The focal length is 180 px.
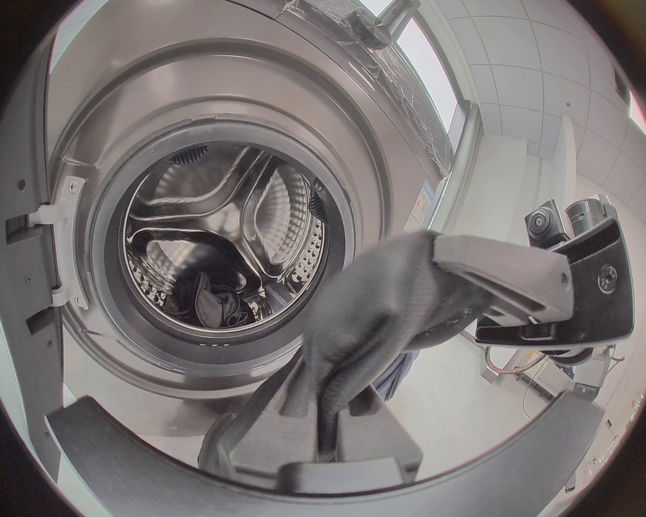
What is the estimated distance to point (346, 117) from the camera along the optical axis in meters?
0.159

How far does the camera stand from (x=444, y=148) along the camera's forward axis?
0.250 metres

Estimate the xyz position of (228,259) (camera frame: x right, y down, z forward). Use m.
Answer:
(-0.255, 0.005, 0.439)

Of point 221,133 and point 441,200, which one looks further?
point 441,200

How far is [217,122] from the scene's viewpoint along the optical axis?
4.07 inches

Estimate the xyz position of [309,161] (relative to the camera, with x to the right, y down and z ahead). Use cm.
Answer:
(-1.3, -9.4, 15.8)

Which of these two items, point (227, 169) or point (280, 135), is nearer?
point (280, 135)

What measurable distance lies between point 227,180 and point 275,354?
0.377 meters

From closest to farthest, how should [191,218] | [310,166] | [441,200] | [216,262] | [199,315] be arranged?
1. [310,166]
2. [199,315]
3. [191,218]
4. [216,262]
5. [441,200]

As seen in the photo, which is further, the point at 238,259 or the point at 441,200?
the point at 441,200

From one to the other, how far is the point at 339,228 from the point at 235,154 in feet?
1.078

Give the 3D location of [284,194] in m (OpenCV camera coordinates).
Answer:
(-0.108, -0.180, 0.471)

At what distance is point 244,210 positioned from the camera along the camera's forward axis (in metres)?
0.397

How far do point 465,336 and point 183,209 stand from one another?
288.6 centimetres

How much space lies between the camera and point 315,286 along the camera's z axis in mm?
321

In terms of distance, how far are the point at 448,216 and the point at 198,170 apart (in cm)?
226.1

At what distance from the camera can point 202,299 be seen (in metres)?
0.304

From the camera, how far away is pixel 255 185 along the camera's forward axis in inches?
15.54

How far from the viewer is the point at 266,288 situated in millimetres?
503

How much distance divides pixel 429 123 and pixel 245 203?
409 mm

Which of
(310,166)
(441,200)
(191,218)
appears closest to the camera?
(310,166)

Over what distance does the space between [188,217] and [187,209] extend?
17 millimetres

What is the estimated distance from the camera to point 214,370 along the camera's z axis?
201 millimetres
